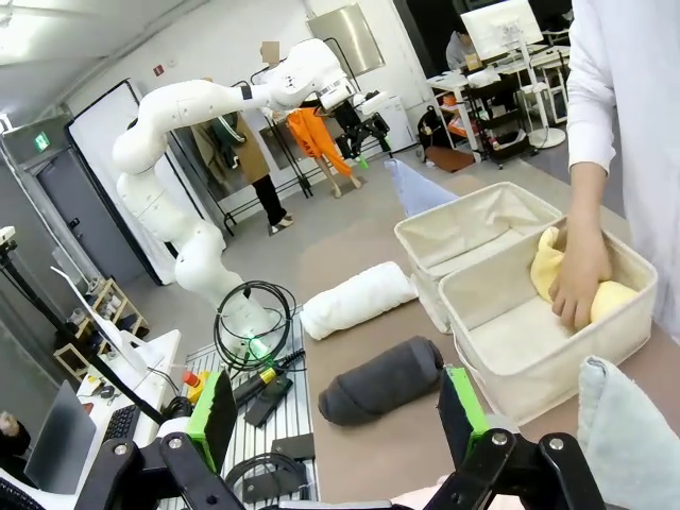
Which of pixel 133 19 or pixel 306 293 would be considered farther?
pixel 133 19

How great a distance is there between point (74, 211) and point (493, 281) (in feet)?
15.402

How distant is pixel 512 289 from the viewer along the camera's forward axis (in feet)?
2.045

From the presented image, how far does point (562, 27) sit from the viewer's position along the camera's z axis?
361.1 centimetres

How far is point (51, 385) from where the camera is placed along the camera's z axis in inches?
85.55

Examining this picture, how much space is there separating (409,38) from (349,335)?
13.610ft

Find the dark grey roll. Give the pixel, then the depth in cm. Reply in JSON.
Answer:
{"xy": [383, 379], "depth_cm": 57.3}

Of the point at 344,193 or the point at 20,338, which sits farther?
the point at 344,193

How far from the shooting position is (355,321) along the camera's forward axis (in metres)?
0.782

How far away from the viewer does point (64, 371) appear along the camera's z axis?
2.391 metres

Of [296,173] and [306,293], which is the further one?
[296,173]

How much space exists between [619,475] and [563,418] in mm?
152

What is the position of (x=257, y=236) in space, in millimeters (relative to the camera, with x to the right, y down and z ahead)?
(-863, -276, 3959)

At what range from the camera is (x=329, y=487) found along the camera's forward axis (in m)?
0.520

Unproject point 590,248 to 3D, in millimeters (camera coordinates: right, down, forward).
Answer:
(361, -21, 478)

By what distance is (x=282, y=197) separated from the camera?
4457 mm

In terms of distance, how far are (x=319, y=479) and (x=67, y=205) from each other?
15.211 ft

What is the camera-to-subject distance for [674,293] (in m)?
0.435
